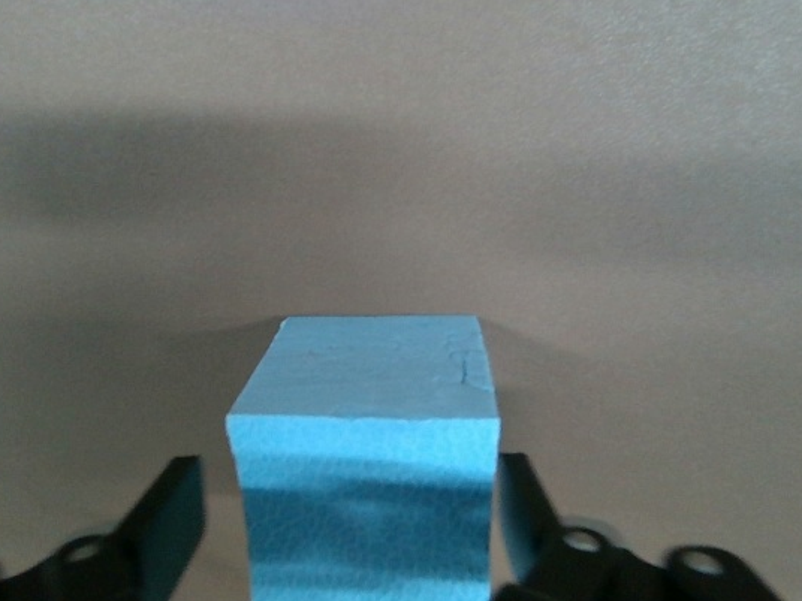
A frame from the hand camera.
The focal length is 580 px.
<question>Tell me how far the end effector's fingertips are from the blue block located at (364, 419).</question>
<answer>52 millimeters.</answer>
